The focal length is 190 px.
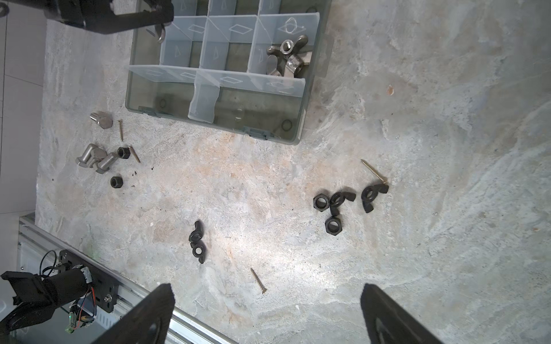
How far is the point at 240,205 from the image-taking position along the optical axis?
31.6 centimetres

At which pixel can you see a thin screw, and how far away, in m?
(374, 171), 0.244 m

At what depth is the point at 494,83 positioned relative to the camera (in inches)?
8.12

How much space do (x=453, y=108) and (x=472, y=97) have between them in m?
0.018

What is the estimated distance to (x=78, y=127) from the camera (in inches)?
17.59

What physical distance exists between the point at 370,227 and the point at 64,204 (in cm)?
67.6

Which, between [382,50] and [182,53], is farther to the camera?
[182,53]

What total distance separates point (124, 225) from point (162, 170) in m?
0.152

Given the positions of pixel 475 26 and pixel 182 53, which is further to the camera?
pixel 182 53

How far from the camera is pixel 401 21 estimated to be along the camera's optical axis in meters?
0.231

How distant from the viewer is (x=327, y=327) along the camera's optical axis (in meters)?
0.277

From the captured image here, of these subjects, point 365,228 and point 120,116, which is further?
point 120,116

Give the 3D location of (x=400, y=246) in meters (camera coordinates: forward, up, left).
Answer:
(0.242, -0.071, -0.169)

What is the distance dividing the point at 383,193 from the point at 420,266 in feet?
0.303

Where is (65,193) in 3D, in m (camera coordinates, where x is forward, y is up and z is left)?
(0.478, -0.016, 0.497)

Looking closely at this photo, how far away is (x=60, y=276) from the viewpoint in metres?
0.405

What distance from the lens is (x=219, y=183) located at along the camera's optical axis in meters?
0.327

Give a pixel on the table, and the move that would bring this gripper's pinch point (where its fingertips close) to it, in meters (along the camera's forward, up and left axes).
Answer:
(447,149), offset (0.128, 0.090, -0.210)

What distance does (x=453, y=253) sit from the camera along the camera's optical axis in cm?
22.5
